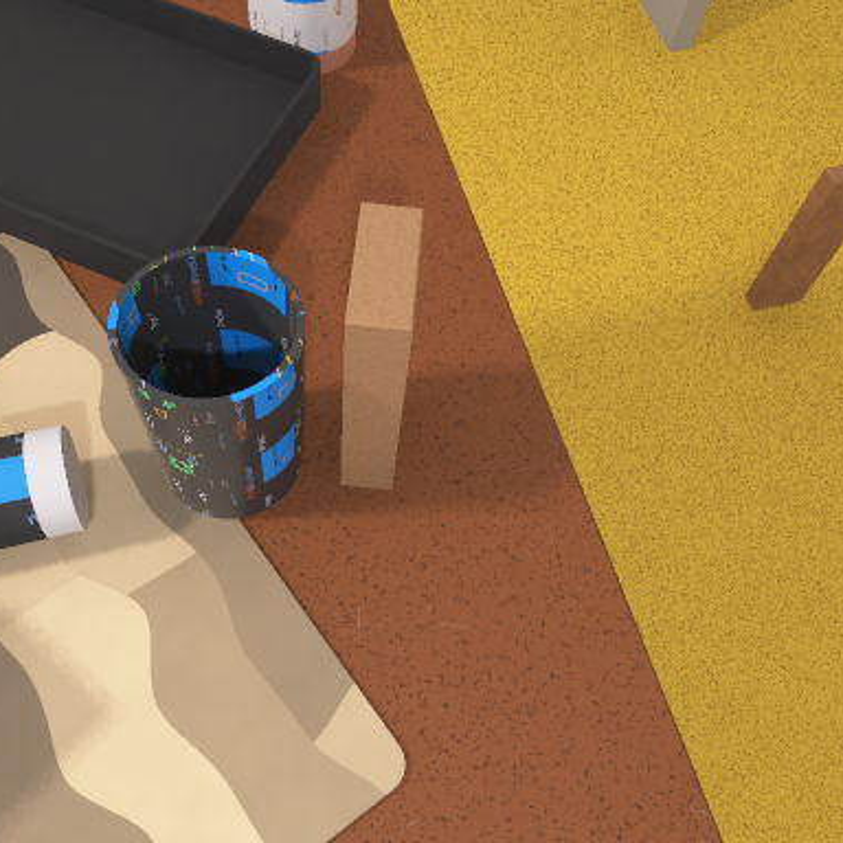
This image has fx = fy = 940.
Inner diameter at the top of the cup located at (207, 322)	0.07 metres
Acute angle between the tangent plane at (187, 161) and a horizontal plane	0 degrees
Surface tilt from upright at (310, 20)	0 degrees
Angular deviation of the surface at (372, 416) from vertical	0 degrees
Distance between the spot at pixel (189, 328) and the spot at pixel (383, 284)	0.10 metres
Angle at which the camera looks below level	60 degrees
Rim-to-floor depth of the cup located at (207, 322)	0.10 metres
